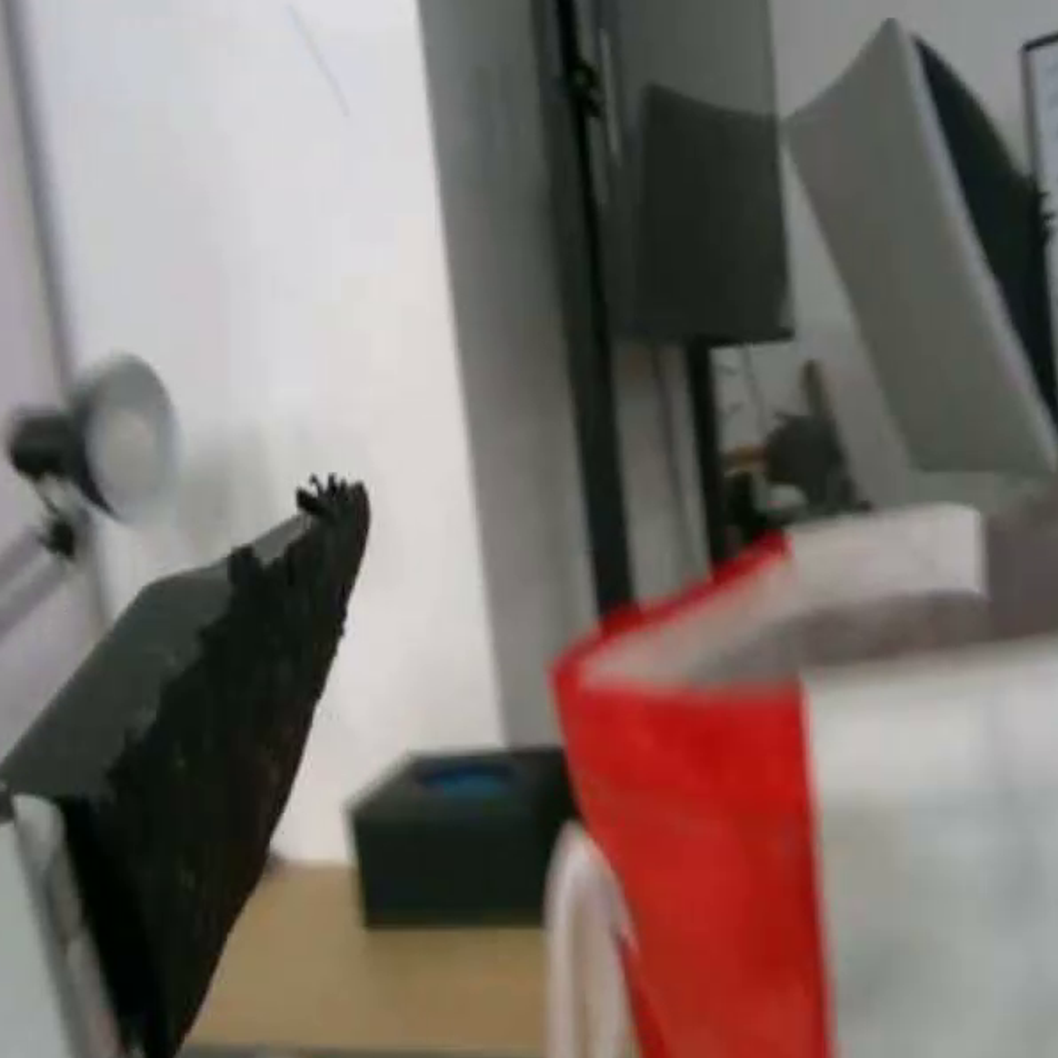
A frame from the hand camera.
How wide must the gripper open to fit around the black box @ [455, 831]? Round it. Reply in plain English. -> The black box @ [455, 831] is approximately 20 cm in width.
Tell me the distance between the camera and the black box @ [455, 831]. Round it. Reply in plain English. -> The distance between the lens and the black box @ [455, 831] is 80 cm.
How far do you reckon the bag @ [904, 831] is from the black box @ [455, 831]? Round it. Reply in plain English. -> As the crow flies, the bag @ [904, 831] to the black box @ [455, 831] is 68 cm.
